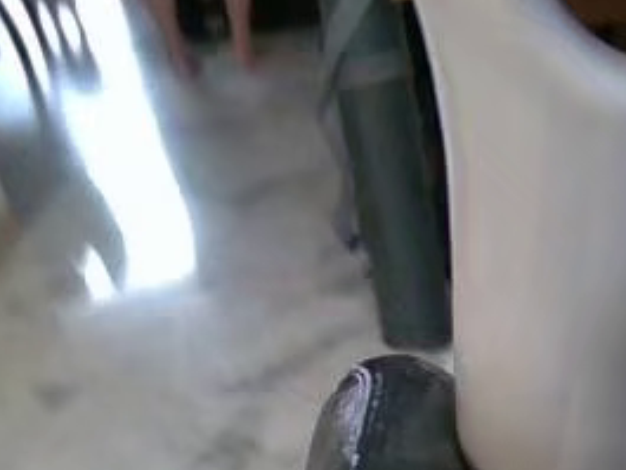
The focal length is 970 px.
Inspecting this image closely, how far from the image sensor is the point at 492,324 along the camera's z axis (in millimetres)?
67

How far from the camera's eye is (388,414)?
2.98 inches

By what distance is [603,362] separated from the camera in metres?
0.063

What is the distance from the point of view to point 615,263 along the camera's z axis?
0.060 meters

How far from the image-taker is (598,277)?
0.199ft

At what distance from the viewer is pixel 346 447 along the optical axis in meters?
0.074
